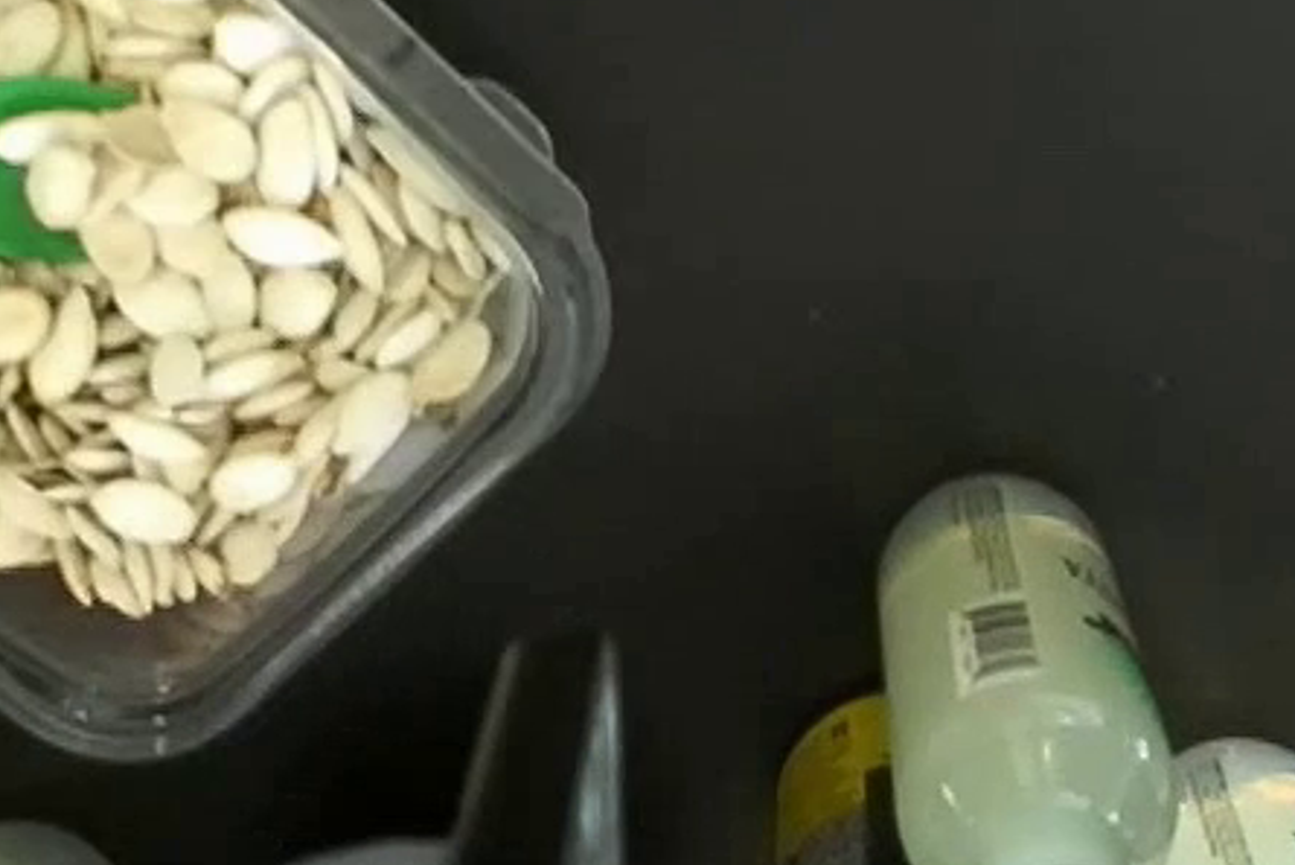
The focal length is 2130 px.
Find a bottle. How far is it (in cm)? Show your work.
Position in the image: (1025, 723)
Opposite edges: (902, 822), (1171, 800)
Apparent span = √((1171 − 902)² + (822 − 800)²) = 270 px
Actual span ≈ 4.5 cm
Depth = focal length × actual span ÷ apparent span = 2130 × 4.5 ÷ 270 = 35.5 cm
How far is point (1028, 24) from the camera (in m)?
0.402
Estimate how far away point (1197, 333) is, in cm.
42.7
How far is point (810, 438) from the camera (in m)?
0.436
